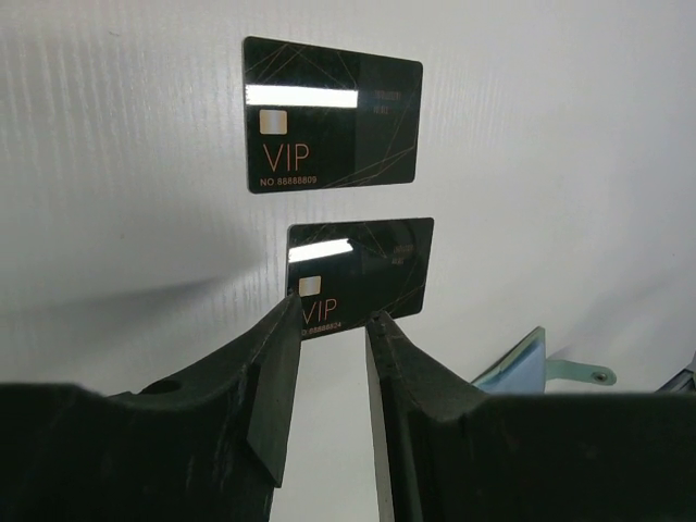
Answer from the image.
To pick up the card located at <332, 113>, how wide is it across in centimeters? Round it. Tell me briefly.
The card located at <332, 113> measures 5 centimetres across.
What's the camera depth reading for the card located at <332, 113> in centimeters? Round it. Tell me briefly.
Measured from the camera, the card located at <332, 113> is 17 centimetres away.
